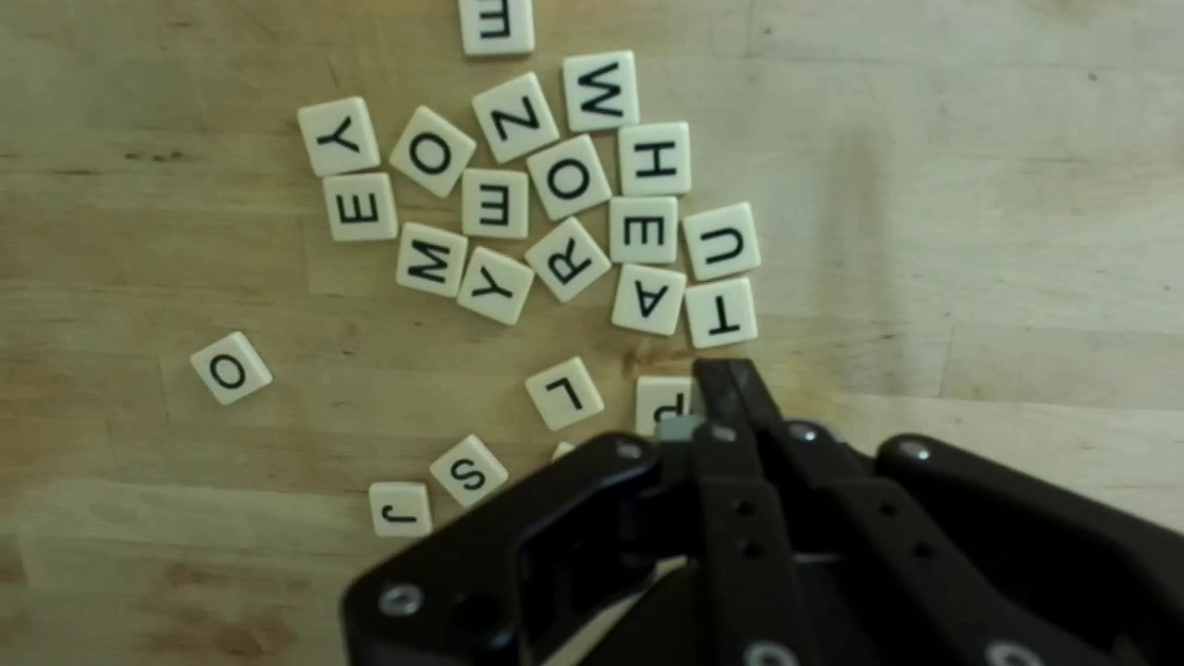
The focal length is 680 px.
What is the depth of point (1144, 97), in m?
0.17
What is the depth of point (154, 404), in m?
0.22
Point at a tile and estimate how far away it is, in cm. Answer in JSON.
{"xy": [569, 262], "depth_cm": 19.4}
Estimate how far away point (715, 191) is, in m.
0.19
